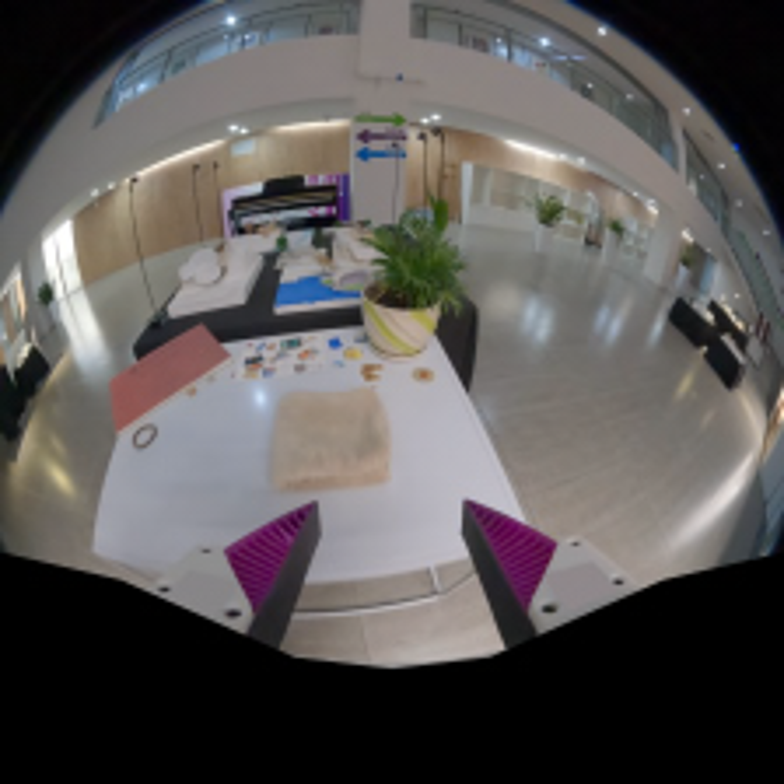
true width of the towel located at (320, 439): 19.9 cm
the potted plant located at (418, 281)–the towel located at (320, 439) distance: 33.1 cm
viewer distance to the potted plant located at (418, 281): 53.4 cm
